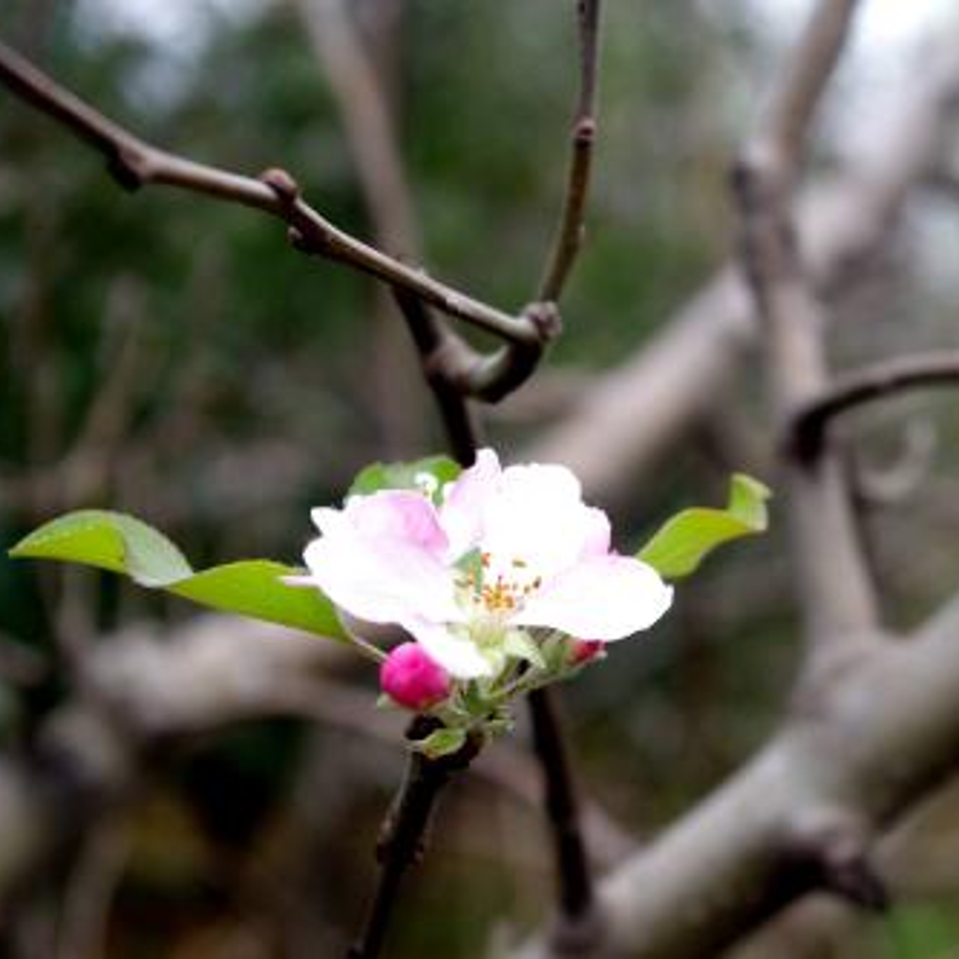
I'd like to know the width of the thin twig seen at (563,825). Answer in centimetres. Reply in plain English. Width-wise, the thin twig seen at (563,825) comes in at 0.5 cm.
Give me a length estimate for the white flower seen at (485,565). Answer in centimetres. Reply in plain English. The real-world length of the white flower seen at (485,565) comes to approximately 4.3 cm.
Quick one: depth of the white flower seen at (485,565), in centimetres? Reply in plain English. From where the picture was taken, the white flower seen at (485,565) is about 22.9 cm away.
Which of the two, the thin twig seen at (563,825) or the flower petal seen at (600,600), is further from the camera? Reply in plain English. Comparing the flower petal seen at (600,600) and the thin twig seen at (563,825), the more distant object is the thin twig.
